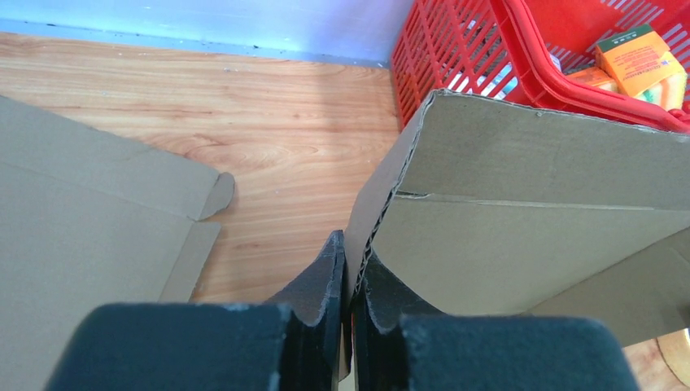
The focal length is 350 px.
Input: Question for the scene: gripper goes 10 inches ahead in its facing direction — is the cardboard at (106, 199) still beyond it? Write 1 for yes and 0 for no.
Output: 0
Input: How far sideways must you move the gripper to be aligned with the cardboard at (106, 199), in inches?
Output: 8.8 left
